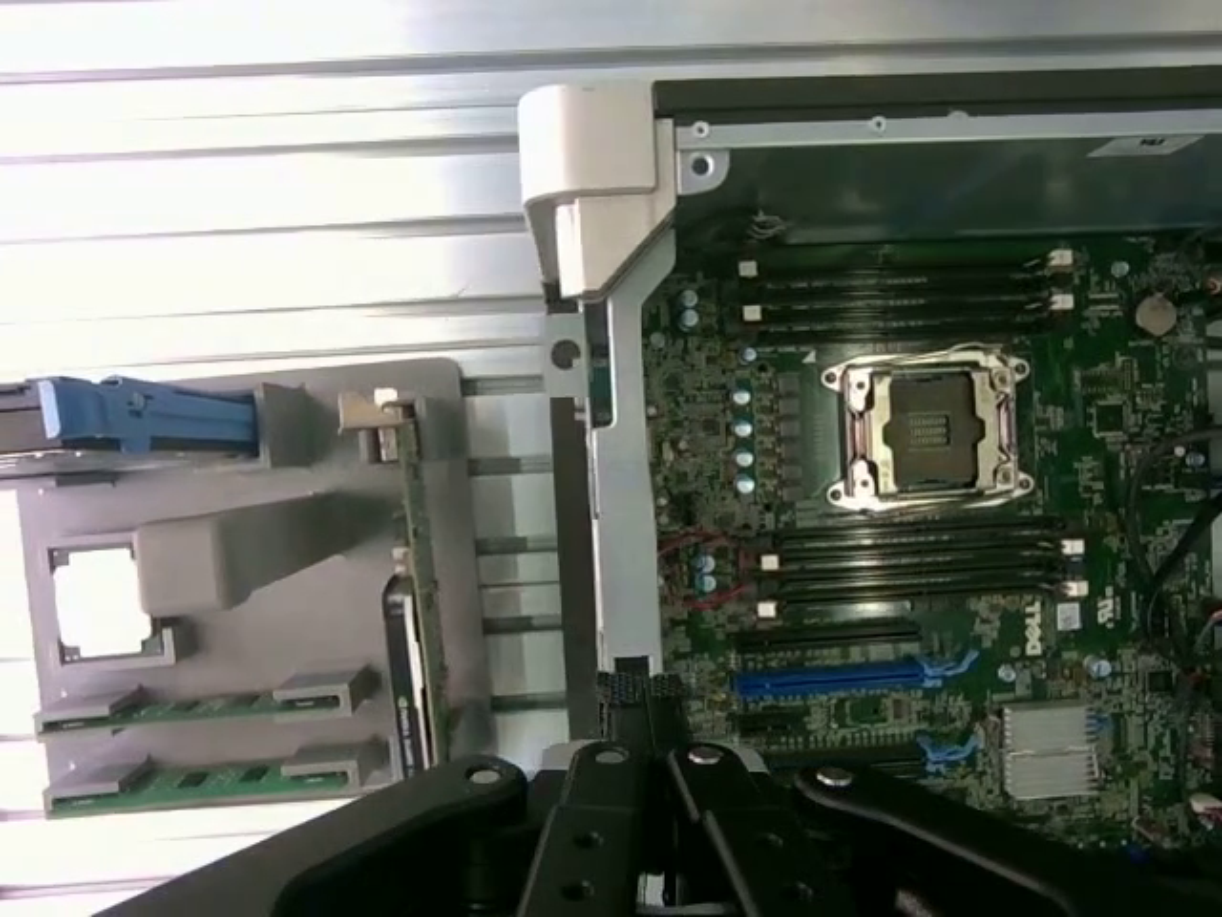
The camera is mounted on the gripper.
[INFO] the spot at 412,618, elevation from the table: 3.0 inches
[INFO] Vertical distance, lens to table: 14.5 inches
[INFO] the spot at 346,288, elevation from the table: 0.0 inches
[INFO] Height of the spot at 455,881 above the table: 10.8 inches
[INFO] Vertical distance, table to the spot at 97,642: 0.7 inches
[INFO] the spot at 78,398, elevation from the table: 6.1 inches
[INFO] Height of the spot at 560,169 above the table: 6.4 inches
